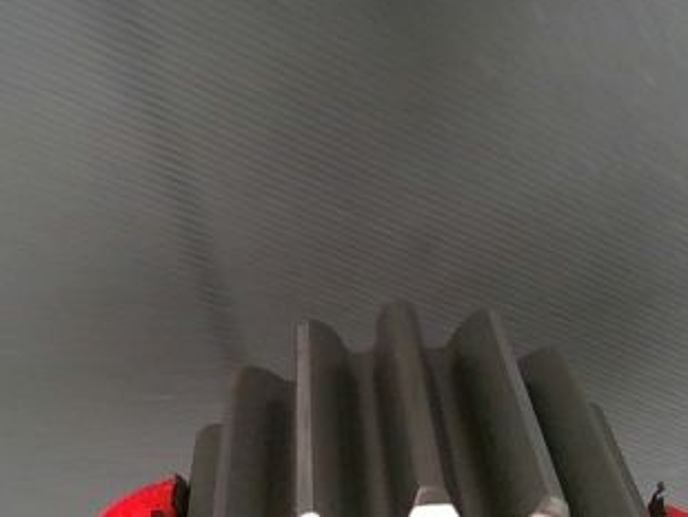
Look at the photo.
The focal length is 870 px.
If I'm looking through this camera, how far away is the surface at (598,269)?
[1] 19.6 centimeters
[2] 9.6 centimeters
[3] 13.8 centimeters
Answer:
[3] 13.8 centimeters
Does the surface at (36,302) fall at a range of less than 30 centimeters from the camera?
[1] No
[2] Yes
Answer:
[2] Yes
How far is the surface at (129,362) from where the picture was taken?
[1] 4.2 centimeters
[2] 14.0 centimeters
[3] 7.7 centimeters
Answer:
[2] 14.0 centimeters
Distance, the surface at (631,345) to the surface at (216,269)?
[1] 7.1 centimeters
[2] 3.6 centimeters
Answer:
[1] 7.1 centimeters
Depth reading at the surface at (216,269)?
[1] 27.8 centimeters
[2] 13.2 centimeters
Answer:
[2] 13.2 centimeters
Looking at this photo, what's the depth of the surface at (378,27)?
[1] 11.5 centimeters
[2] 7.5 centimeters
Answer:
[1] 11.5 centimeters
